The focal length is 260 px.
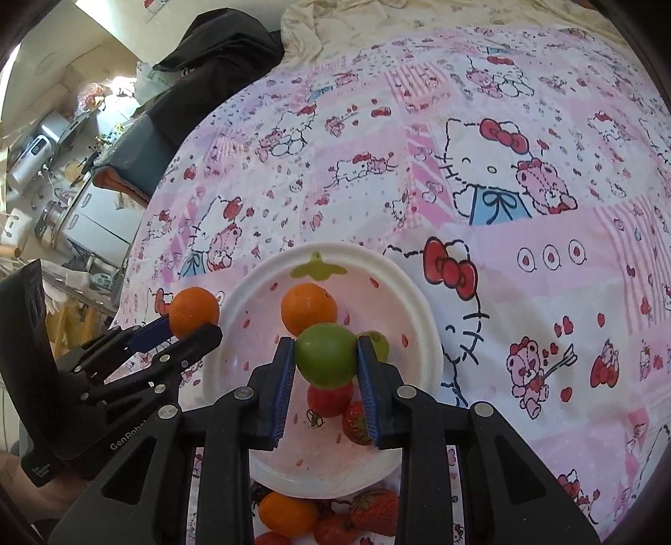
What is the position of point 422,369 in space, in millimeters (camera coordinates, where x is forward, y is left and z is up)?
(144, -60, -55)

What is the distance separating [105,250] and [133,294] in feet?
7.42

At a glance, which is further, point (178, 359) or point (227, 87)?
point (227, 87)

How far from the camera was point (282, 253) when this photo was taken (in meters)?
0.23

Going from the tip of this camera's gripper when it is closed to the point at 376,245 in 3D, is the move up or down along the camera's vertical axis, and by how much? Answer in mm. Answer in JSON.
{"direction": "up", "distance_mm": 63}

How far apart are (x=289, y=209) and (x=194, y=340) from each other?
0.17m

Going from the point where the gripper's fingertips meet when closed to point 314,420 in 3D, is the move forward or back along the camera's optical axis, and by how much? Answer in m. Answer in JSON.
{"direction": "forward", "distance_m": 0.032}

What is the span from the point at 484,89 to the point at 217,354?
0.42m

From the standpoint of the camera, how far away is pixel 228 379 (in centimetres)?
21.4

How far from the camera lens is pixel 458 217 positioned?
0.17m

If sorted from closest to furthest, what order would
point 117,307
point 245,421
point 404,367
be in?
point 245,421
point 404,367
point 117,307

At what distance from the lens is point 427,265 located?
0.17 m

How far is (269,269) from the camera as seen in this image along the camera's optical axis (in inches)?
9.13

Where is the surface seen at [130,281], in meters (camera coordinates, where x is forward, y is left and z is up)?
(0.349, 0.331, -0.005)

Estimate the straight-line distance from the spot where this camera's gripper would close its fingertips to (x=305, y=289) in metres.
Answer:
0.07

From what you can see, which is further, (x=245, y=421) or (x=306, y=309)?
(x=306, y=309)

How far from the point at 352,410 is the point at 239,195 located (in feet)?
0.96

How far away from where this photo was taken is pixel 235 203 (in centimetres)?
31.8

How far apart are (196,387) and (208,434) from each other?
213mm

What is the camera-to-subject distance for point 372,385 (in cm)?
8.0

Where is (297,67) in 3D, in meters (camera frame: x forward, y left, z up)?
(0.559, 0.078, 0.609)

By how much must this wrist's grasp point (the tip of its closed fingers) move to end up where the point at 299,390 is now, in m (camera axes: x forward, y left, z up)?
(0.065, 0.022, -0.054)

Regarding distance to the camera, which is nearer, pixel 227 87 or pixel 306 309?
pixel 306 309

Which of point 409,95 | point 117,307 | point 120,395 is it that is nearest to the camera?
point 120,395

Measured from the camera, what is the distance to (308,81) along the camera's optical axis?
0.45 metres

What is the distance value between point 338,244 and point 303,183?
11.2 cm

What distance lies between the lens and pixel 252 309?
0.770 feet
